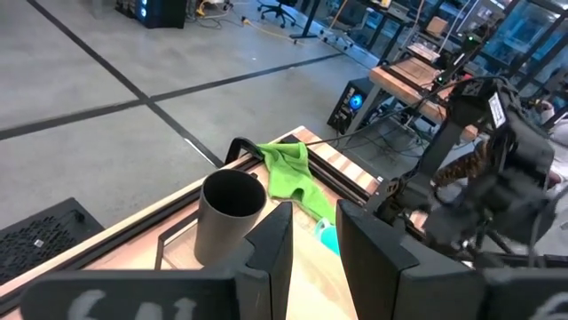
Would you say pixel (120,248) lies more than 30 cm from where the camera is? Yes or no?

yes

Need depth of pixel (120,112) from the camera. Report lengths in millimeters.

About 1994 mm.

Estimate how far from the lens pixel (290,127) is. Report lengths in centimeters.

Roughly 265.6 cm.

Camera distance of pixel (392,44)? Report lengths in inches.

About 177.5 in.

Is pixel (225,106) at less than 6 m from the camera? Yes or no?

yes

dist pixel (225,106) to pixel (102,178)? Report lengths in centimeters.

About 123.0 cm, straight-line.

